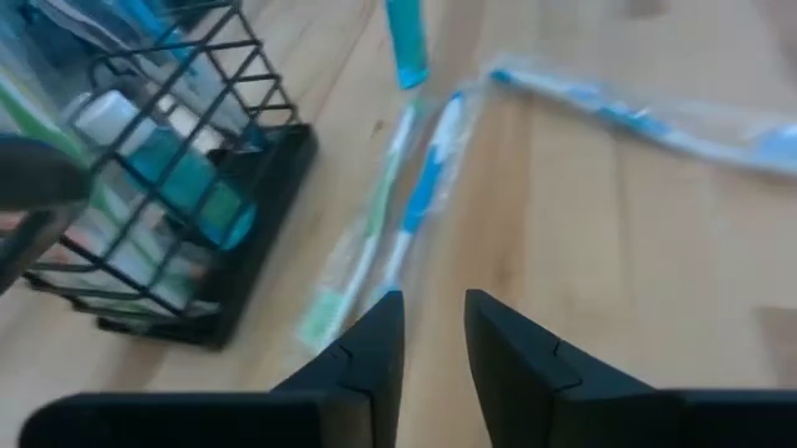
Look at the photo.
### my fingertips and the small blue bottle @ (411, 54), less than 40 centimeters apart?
yes

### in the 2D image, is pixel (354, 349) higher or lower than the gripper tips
lower

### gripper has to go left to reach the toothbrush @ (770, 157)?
no

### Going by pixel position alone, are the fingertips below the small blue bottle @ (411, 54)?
yes

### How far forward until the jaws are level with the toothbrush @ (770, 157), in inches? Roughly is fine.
4 inches

